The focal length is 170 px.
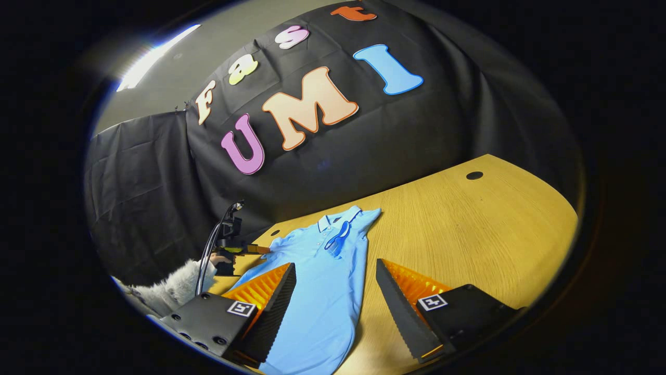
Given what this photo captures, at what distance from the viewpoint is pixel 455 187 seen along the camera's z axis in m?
0.373

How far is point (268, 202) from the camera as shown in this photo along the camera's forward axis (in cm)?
82.4

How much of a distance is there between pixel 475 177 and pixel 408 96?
0.388m

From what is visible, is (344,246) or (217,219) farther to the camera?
(217,219)

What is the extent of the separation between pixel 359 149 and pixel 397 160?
147 mm

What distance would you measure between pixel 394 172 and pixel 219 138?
93.1cm

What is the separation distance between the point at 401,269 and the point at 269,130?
760 millimetres

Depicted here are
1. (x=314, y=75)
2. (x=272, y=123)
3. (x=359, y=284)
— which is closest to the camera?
(x=359, y=284)

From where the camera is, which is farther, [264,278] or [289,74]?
[289,74]

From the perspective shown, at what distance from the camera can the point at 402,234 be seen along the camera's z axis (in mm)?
322

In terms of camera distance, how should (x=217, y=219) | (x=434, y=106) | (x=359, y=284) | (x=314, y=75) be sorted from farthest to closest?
(x=217, y=219), (x=314, y=75), (x=434, y=106), (x=359, y=284)

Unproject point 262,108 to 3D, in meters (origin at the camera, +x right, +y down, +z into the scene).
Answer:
(-0.330, -0.445, 0.636)

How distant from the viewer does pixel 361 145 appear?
59.3cm

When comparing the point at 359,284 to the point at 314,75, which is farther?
the point at 314,75

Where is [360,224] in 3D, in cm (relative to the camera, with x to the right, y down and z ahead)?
(7.3, 9.8, 43.8)

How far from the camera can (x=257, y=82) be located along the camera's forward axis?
589 millimetres

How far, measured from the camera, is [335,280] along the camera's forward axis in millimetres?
273

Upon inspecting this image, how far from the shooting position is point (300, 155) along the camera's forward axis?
681mm

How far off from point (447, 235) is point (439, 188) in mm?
226

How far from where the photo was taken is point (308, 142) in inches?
25.58

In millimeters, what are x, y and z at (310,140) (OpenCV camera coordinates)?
(-90, -236, 645)

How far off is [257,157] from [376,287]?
0.765 metres

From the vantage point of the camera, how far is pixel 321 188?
28.09 inches
